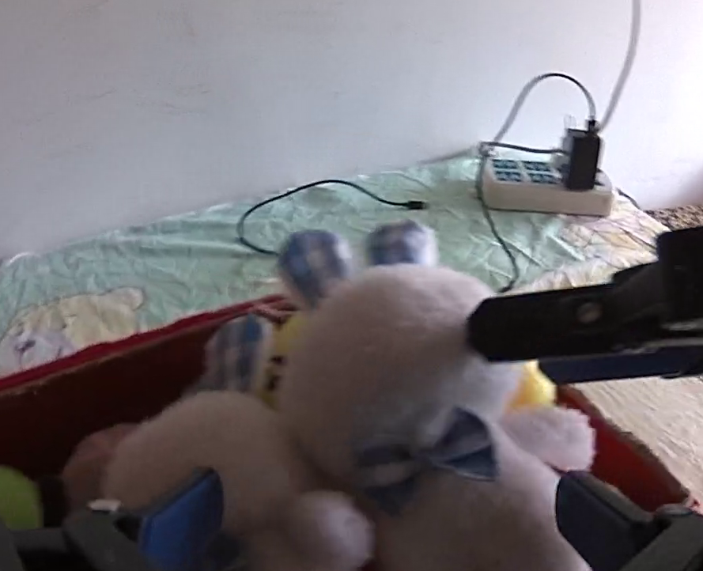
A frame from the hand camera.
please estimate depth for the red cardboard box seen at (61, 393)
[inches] 9.7 inches
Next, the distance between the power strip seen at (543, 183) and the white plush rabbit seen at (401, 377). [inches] 22.4 inches
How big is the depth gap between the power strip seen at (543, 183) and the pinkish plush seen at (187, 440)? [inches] 19.6 inches
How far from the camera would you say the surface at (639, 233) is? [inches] 24.7 inches
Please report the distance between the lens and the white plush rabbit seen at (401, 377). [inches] 6.2 inches
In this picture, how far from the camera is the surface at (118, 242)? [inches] 24.7 inches
